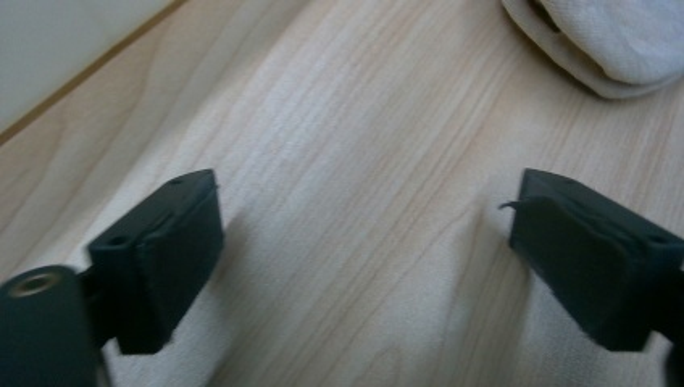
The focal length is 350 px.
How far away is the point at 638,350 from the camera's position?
6.4cm

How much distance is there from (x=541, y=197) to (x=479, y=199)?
0.026 m

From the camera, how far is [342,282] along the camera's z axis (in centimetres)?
9.6

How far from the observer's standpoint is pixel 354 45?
5.09 inches

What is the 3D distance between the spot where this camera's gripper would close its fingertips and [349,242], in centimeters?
1.8

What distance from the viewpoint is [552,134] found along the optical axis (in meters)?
0.115

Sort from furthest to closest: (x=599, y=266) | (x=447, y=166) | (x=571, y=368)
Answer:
(x=447, y=166)
(x=571, y=368)
(x=599, y=266)

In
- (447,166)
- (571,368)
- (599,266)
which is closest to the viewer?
(599,266)

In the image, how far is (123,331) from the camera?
6.2 centimetres

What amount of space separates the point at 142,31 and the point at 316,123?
77mm

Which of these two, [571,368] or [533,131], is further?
[533,131]

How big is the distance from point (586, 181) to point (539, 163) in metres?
0.015

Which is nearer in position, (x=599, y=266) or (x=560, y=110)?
(x=599, y=266)

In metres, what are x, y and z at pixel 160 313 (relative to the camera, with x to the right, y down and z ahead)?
(-0.033, 0.021, 0.062)

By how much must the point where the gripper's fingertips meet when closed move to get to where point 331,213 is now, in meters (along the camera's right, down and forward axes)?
(-0.013, 0.004, -0.008)

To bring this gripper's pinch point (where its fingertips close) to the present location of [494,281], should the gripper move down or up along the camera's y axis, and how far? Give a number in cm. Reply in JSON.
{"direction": "down", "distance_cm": 2.2}

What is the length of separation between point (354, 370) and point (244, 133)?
77 millimetres

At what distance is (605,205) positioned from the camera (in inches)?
2.87

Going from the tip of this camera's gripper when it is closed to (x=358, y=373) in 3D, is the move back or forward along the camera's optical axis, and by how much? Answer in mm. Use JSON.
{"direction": "back", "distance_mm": 24}

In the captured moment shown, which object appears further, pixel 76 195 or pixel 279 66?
pixel 279 66

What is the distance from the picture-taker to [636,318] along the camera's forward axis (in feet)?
0.201

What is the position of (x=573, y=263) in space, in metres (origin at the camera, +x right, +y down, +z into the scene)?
(0.047, 0.014, 0.071)

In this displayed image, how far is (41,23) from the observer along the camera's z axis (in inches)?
3.97

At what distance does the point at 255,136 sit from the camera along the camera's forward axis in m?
0.113

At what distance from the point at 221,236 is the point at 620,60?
0.128 meters

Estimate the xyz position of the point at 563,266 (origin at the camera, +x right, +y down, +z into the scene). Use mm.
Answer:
(47, 16, 74)

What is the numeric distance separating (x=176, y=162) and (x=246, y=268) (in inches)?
1.64
